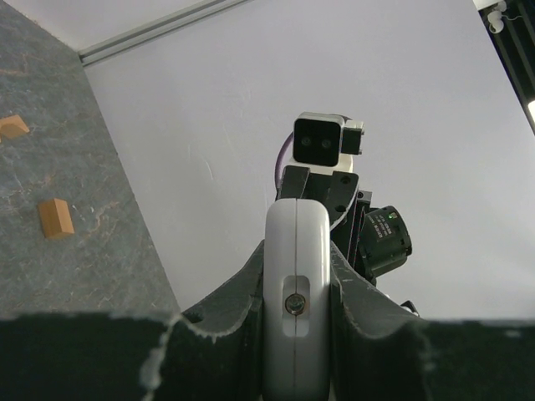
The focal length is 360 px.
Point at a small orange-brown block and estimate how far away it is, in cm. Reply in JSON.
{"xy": [57, 225], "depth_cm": 47.9}
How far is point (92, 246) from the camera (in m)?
0.570
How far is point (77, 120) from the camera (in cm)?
68.4
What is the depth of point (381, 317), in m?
0.080
